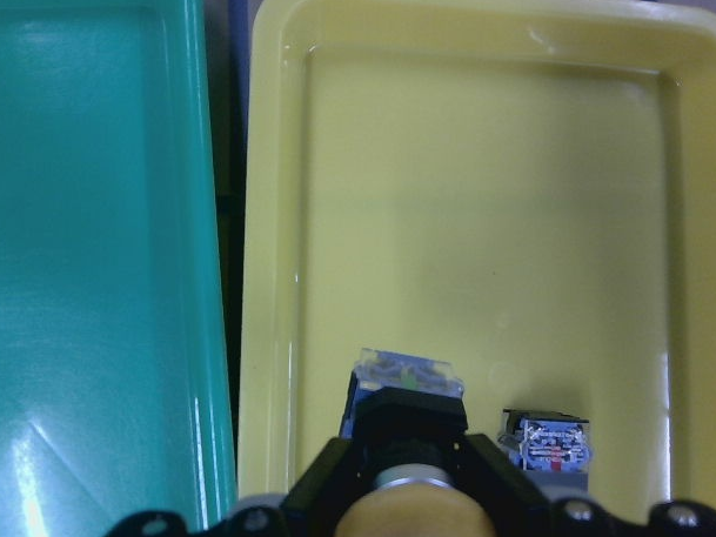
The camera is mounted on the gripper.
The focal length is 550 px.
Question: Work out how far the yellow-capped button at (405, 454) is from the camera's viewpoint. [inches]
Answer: 5.6 in

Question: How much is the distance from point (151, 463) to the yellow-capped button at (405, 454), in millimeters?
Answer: 163 mm

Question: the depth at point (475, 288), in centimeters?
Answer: 28.3 cm

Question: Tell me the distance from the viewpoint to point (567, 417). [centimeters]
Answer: 26.0 cm

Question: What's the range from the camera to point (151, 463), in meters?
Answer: 0.256 m

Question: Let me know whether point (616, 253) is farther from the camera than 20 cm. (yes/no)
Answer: Yes

